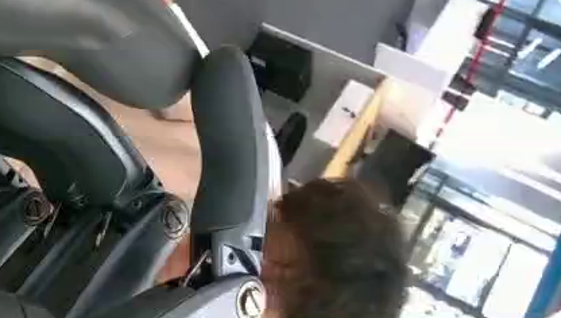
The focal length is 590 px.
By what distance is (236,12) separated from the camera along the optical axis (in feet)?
9.25

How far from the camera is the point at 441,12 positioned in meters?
6.32

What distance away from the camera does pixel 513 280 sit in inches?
205.08

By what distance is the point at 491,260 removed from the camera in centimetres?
527.7

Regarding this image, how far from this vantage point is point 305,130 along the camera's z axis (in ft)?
10.26

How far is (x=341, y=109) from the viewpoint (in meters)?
3.07

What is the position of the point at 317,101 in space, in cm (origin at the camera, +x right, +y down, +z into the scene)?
(18.7, -30.5, 319.6)

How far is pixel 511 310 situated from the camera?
513.7cm

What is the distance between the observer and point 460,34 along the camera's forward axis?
6.16 metres

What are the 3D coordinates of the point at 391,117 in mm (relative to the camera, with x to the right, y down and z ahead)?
(606, -226, 3367)

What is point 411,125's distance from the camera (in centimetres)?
338.3
